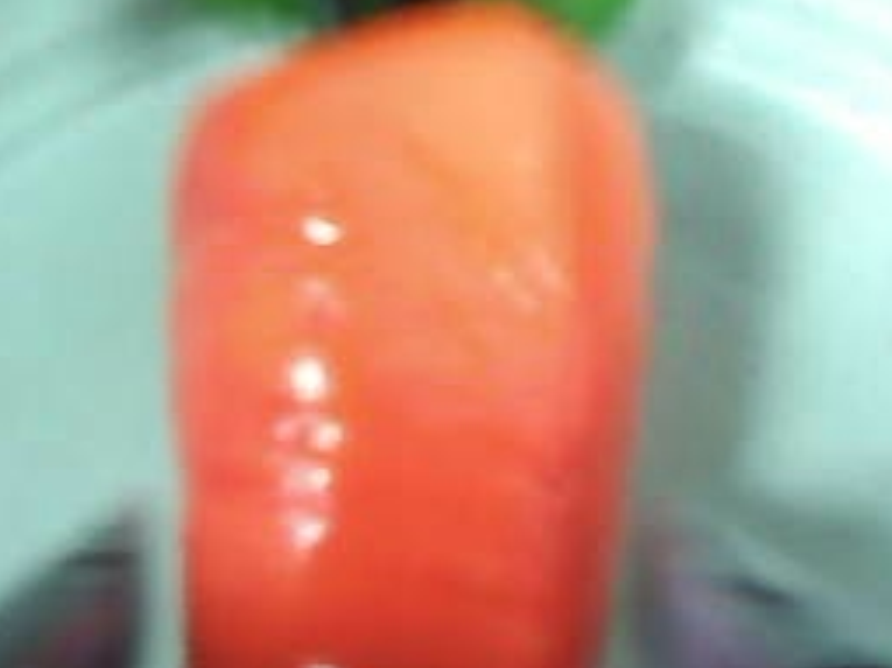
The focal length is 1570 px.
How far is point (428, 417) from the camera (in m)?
0.110
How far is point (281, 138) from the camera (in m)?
0.117
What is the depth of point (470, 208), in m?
0.114
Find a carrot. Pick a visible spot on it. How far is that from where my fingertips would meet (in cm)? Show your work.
Where the fingertips would meet: pixel (400, 543), depth ≈ 13.4 cm
Carrot: pixel (418, 201), depth ≈ 11.4 cm
Ahead = object depth - fingertip depth = 11.4 - 13.4 = -2.0 cm
Right of the fingertips ≈ 0.1 cm
Down from the fingertips ≈ -2.9 cm
Distance = √(ahead² + right² + down²) = √((-2.0)² + 0.1² + (-2.9)²) = 3.5 cm
